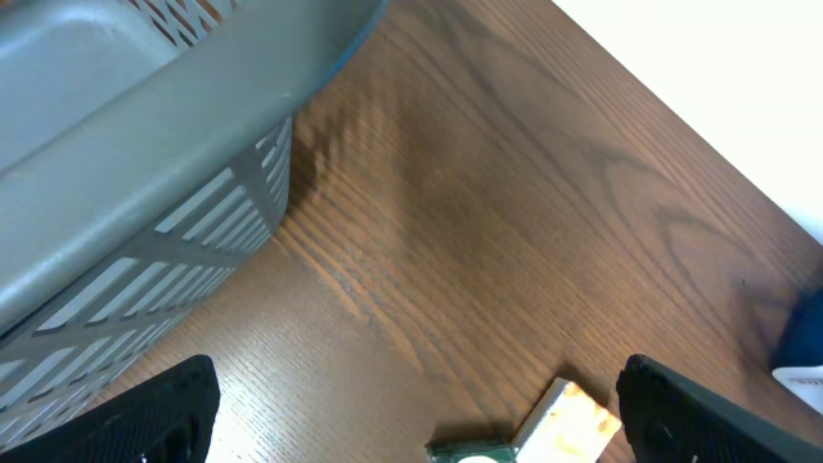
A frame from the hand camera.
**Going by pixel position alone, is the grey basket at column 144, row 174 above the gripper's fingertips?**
Yes.

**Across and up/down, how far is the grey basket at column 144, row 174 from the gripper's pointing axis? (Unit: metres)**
0.051 metres to the left; 0.047 metres up.

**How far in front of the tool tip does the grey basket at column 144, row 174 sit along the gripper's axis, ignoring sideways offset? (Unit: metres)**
About 0.005 metres.

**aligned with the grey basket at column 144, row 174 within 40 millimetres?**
No.

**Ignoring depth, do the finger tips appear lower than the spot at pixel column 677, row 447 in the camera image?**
No.

